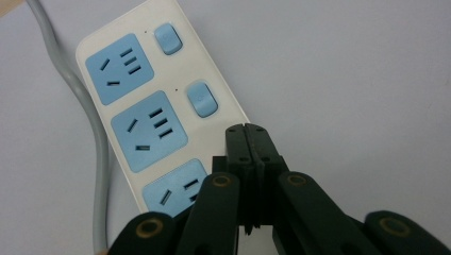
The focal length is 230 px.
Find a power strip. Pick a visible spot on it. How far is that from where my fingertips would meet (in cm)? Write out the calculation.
Where the fingertips would meet: pixel (246, 140), depth ≈ 11.2 cm
Power strip: pixel (168, 106), depth ≈ 12.3 cm
Forward = object depth − fingertip depth = 12.3 − 11.2 = 1.1 cm
Right of the fingertips ≈ -4.0 cm
Down from the fingertips ≈ -1.7 cm
Total distance = √(forward² + right² + down²) = √(1.1² + (-4.0)² + (-1.7)²) = 4.5 cm
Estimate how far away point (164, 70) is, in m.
0.127
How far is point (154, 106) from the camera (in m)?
0.124
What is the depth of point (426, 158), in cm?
12.8
